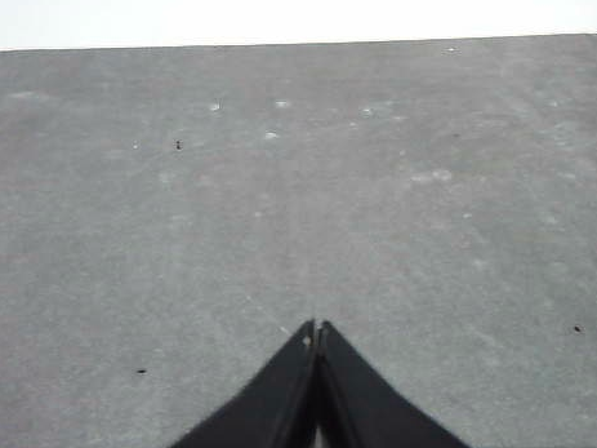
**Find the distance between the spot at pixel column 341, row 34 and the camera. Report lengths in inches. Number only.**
28.2

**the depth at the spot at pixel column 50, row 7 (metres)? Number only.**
0.658

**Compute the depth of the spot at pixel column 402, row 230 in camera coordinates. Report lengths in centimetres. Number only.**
37.1

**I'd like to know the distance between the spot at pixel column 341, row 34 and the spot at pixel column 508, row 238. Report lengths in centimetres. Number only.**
43.4

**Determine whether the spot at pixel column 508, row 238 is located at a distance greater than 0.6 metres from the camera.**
No.

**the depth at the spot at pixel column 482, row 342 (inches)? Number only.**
11.4

